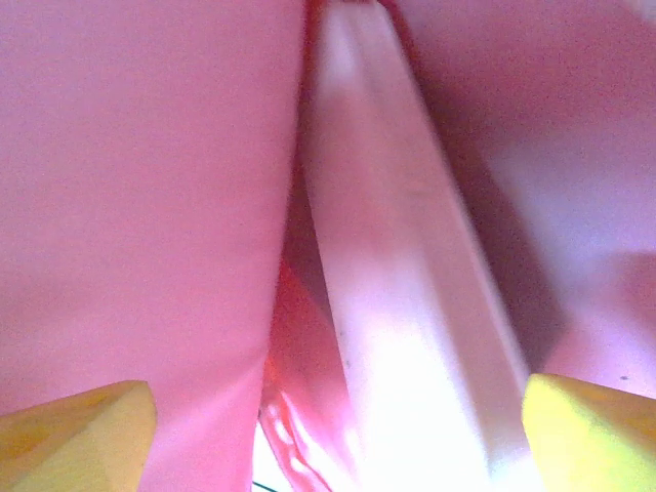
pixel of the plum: can't see any plum
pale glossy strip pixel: x=410, y=308
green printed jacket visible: N
